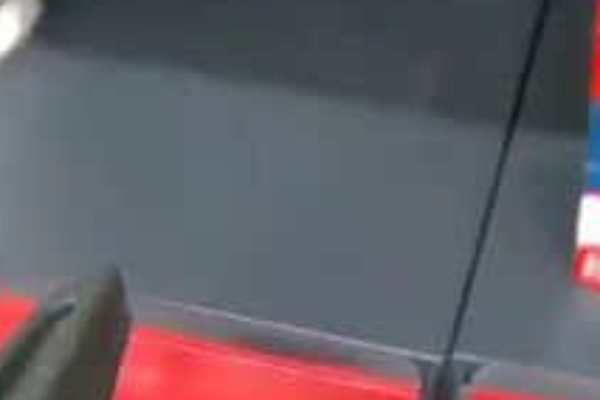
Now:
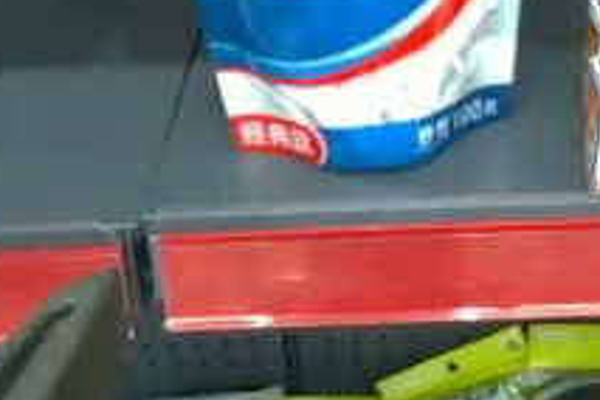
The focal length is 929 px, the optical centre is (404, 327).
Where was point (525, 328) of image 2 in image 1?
out of view
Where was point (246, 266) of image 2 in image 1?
out of view
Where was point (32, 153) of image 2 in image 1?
[322, 220]
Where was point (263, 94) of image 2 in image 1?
out of view
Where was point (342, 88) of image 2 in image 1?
out of view
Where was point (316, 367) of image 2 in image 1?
out of view
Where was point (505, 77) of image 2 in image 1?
out of view
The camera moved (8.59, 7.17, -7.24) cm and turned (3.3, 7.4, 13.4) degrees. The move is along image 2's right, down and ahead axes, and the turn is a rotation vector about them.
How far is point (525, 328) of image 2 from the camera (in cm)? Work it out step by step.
In image 1: out of view, so can't triangulate
Estimated depth: about 79.2 cm
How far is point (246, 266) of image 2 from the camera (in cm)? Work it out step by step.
In image 1: out of view, so can't triangulate
Estimated depth: about 36.4 cm
